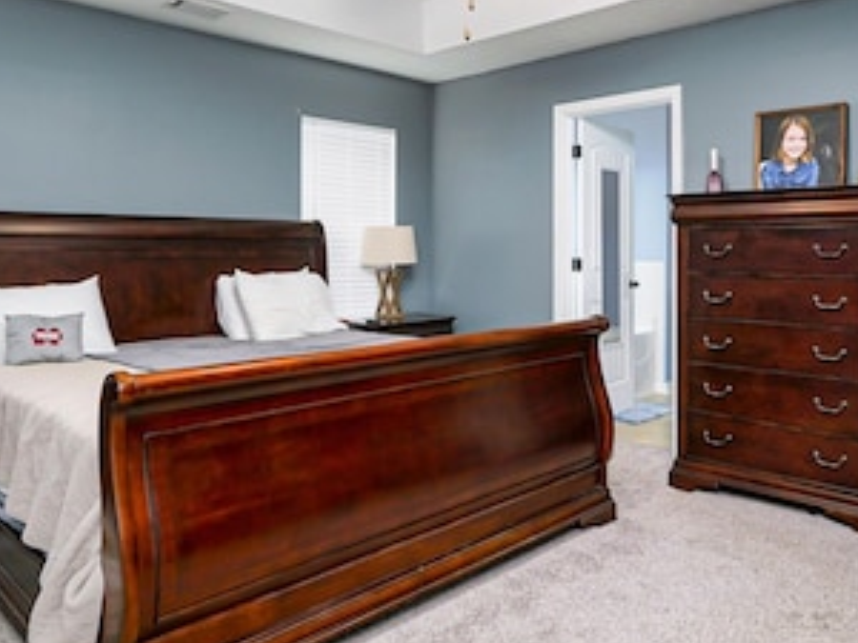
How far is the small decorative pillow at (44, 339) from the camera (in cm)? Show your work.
Edge pixels: (5, 340), (83, 339)
Real size ≈ 35.5 cm
Size in the image = √((83 − 5)² + (340 − 339)²) = 78 px
Focal length ≈ 770 px
Depth = focal length × real size / size in the image = 770 × 35.5 / 78 = 350.4 cm
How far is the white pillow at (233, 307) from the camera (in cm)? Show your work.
Edge pixels: (220, 274), (239, 341)
Real size ≈ 39.6 cm
Size in the image = √((239 − 220)² + (341 − 274)²) = 70 px
Depth = focal length × real size / size in the image = 770 × 39.6 / 70 = 435.6 cm
